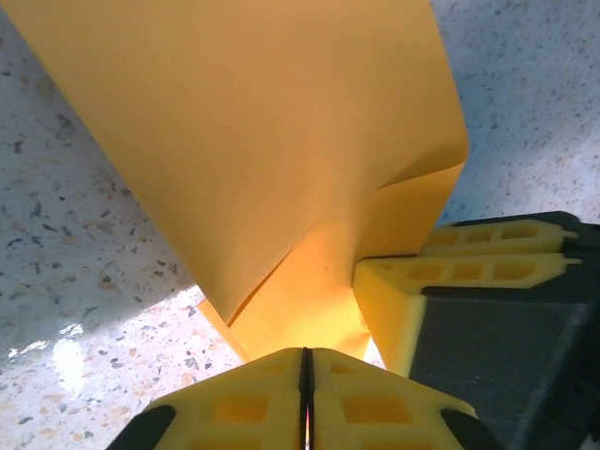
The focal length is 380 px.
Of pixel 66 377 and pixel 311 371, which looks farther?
pixel 66 377

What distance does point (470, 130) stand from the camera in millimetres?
152

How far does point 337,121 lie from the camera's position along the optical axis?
115mm

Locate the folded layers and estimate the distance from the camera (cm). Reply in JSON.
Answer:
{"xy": [263, 140], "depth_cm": 10.6}

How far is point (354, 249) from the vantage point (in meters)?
0.133

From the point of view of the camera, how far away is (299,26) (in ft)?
0.334

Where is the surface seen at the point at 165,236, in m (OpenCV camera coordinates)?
(-0.036, 0.003, 0.102)

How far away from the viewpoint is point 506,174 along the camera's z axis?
17.2 centimetres

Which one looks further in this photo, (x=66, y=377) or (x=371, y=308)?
(x=371, y=308)

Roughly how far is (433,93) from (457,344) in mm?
76

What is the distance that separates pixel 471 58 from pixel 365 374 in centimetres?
12.5

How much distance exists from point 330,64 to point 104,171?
0.220ft

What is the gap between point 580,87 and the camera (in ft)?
0.601

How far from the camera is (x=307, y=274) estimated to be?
128mm

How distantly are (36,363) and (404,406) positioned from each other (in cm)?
9.0

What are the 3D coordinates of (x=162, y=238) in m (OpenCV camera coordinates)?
(-0.037, 0.004, 0.103)

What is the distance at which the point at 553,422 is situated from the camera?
0.099m

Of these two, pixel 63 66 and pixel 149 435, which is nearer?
pixel 149 435
